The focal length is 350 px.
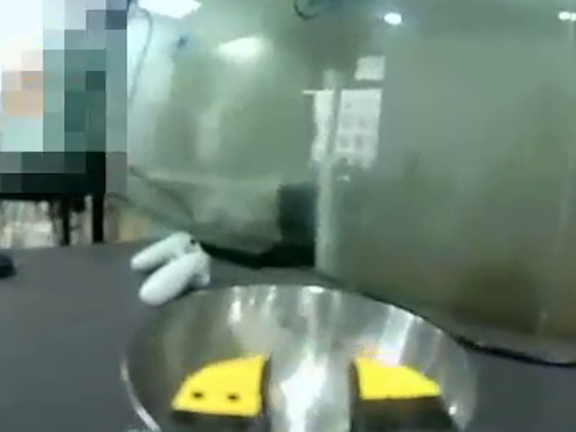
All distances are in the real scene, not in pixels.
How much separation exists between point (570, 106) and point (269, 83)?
58.3 centimetres

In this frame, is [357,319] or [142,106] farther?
[142,106]

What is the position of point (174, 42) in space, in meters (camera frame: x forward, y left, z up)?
(1.011, 0.389, 0.575)

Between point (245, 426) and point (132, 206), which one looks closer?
point (245, 426)

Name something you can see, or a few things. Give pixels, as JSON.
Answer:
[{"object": "bowl", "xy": [428, 368]}]

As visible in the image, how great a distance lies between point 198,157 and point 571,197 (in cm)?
86.3

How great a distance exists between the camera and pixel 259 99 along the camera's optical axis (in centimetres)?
74.1

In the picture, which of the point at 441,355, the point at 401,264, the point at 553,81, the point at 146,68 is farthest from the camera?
the point at 146,68

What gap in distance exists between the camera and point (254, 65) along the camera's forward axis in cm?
74.5

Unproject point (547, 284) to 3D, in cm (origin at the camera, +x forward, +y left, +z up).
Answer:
(36.9, -34.9, -9.9)

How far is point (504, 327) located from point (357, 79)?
47.4 centimetres

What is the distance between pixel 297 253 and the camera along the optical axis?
704 mm

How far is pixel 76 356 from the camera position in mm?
271

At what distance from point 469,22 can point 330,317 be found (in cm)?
46.0

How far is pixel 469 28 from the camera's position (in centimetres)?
41.0

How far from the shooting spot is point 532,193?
1.244 feet

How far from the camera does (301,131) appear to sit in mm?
667

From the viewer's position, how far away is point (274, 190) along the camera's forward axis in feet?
2.410
